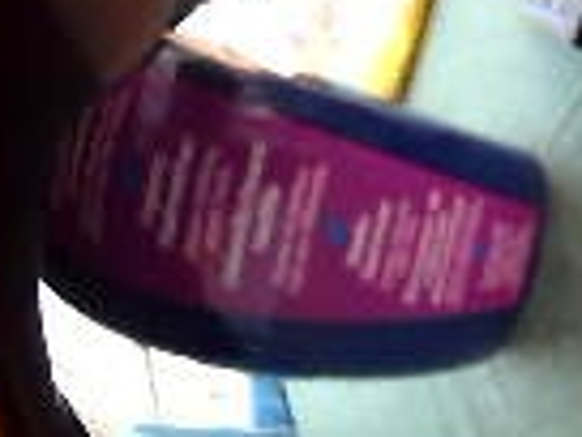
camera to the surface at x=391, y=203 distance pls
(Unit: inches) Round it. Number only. 3
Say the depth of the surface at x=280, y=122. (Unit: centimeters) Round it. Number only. 8
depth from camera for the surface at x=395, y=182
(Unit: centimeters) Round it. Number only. 8
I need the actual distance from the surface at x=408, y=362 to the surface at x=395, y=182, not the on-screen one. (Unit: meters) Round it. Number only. 0.05
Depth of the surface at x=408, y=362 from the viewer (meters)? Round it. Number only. 0.09
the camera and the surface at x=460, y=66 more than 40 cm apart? No
